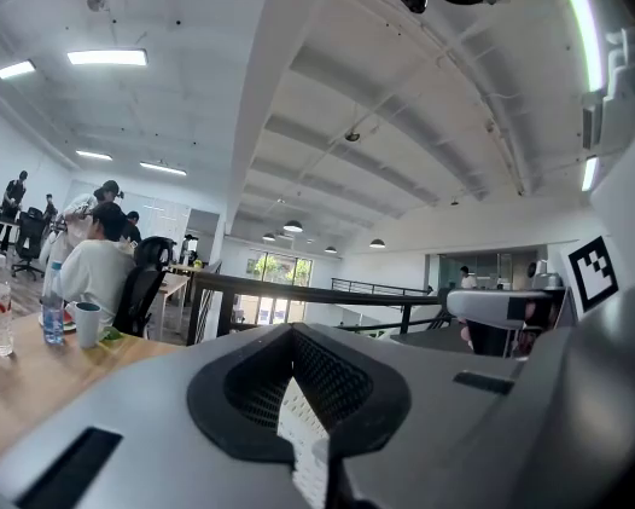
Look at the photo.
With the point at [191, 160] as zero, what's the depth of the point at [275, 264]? 2.3 metres
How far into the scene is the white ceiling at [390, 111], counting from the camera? 2.3 metres
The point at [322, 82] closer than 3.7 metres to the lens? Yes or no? yes
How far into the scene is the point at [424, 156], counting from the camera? 3.3 metres
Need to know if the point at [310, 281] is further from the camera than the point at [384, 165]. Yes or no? yes
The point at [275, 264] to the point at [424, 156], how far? 5.3 metres
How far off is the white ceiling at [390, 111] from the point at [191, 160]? 5.0 metres
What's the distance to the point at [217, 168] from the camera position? 4.4 metres
